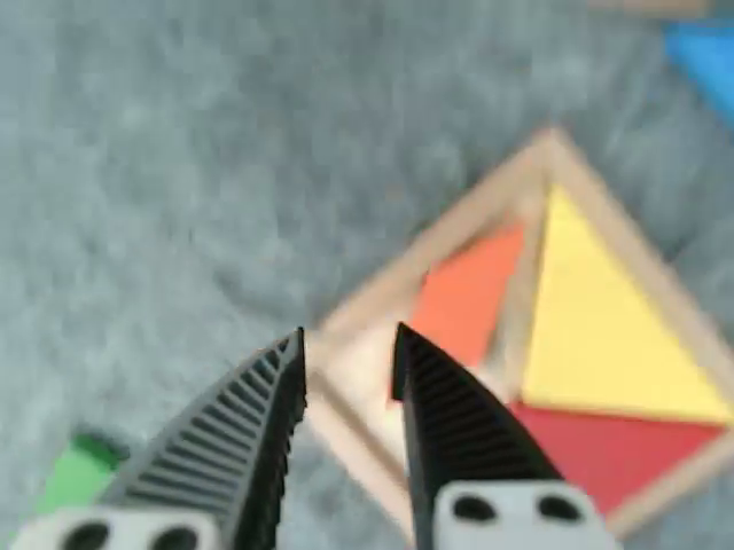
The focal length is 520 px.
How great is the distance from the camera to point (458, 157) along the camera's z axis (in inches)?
6.64

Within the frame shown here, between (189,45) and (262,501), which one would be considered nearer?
(262,501)

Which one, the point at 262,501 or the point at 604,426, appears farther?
the point at 604,426

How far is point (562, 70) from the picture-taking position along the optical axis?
161mm

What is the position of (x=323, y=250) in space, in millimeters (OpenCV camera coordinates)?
(-14, -9, 178)

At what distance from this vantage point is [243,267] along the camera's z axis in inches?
7.17

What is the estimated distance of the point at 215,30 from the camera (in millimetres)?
167

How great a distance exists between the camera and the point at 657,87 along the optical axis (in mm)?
159

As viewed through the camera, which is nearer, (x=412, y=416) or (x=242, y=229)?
(x=412, y=416)

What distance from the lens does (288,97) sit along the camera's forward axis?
17.0 centimetres

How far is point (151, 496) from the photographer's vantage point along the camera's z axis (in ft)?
0.250

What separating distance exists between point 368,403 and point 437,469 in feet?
0.331

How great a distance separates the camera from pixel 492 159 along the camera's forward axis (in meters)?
0.168

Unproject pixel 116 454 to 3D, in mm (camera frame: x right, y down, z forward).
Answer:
(-95, 68, 199)

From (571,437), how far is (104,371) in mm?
168

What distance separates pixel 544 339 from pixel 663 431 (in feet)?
0.160

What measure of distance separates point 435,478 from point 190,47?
15.2 cm

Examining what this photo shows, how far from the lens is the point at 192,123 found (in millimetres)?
174

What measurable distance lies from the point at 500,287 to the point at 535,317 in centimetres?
1.5

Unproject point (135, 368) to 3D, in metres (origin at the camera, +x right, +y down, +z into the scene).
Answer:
(-0.085, 0.034, 0.192)

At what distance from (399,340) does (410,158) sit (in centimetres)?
7.2
